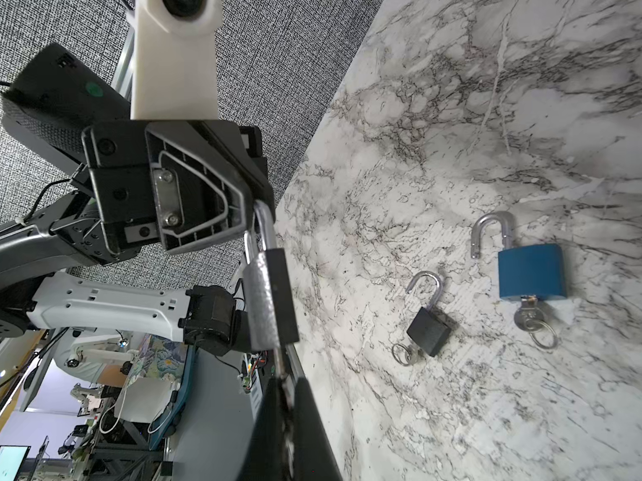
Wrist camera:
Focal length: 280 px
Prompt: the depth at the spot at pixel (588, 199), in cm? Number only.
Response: 21.5

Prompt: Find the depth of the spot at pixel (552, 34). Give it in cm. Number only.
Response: 27.5

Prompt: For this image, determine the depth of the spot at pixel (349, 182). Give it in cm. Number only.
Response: 46.1

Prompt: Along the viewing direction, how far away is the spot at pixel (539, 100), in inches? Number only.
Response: 10.4

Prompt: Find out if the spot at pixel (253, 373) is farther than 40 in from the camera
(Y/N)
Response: N

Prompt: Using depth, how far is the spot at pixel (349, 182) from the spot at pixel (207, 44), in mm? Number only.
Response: 334

